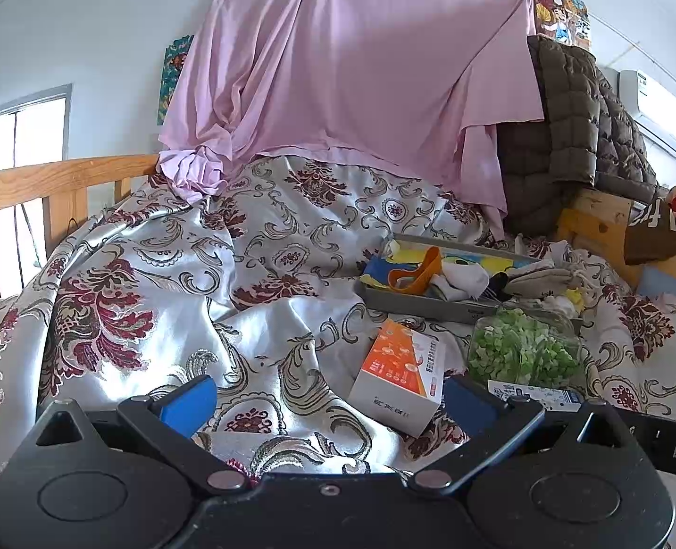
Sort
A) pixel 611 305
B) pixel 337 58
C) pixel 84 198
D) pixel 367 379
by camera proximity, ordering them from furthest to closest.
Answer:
pixel 337 58 → pixel 84 198 → pixel 611 305 → pixel 367 379

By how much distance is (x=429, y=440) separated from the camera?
27.5 cm

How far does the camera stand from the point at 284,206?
0.750 meters

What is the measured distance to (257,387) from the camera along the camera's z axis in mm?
296

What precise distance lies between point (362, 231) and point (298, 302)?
366mm

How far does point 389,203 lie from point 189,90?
85.7 centimetres

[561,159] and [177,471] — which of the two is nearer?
[177,471]

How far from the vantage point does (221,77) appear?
1.083 m

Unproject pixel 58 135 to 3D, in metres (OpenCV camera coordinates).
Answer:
(-1.250, -0.652, 1.127)

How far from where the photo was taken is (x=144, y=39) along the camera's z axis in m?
1.049

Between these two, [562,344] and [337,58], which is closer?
[562,344]

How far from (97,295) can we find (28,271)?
1.615 meters

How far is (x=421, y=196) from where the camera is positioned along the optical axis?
84.9cm

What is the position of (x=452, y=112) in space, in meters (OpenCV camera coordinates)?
(0.401, -0.571, 1.106)

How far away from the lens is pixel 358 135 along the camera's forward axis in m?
1.134

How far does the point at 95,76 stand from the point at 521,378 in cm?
174.1

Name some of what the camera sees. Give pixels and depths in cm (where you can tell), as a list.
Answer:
- orange band [419, 273]
- grey tray [416, 305]: 51.3 cm
- beige drawstring pouch [544, 279]: 46.5 cm
- orange-and-white box [397, 374]: 30.6 cm

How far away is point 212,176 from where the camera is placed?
0.894 metres
